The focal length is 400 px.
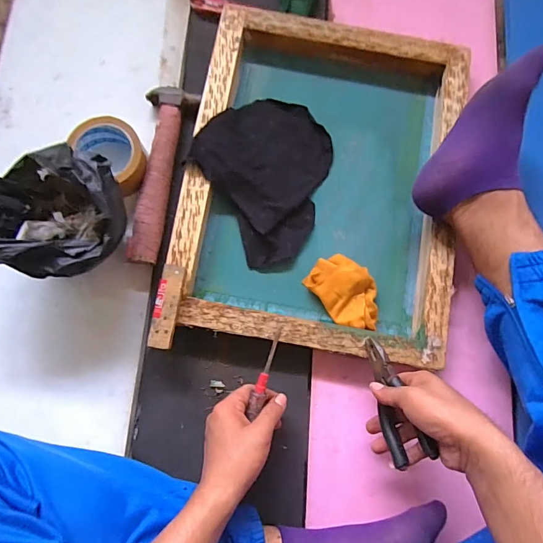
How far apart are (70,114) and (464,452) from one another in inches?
25.60

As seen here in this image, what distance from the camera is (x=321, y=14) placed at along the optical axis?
0.615 m

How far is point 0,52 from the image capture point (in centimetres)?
58.1

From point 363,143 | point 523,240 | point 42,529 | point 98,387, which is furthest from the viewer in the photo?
point 363,143

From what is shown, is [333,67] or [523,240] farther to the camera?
[333,67]

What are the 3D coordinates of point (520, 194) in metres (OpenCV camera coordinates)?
(0.302, -0.093, 0.479)

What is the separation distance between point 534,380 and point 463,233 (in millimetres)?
188

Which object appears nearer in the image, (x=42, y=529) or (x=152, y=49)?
(x=42, y=529)

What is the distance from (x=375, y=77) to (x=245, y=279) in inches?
14.38

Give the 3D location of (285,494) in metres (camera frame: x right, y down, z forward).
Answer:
(0.018, 0.285, 0.504)

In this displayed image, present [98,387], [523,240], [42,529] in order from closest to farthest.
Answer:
[42,529], [523,240], [98,387]

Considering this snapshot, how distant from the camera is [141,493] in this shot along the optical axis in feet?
1.438

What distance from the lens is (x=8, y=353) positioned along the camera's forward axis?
20.63 inches

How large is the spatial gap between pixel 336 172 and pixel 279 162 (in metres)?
0.086

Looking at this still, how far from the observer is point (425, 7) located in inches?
24.46

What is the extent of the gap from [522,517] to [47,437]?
0.519 m

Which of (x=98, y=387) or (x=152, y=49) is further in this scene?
(x=152, y=49)

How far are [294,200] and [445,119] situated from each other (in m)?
0.244

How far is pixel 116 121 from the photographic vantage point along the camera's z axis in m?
0.541

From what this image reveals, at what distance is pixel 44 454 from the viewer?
42.5 cm

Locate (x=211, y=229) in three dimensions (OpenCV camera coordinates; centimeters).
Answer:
(-8.4, -5.9, 55.8)

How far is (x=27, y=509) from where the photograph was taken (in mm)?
372

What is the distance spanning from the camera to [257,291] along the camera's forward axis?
1.813 feet
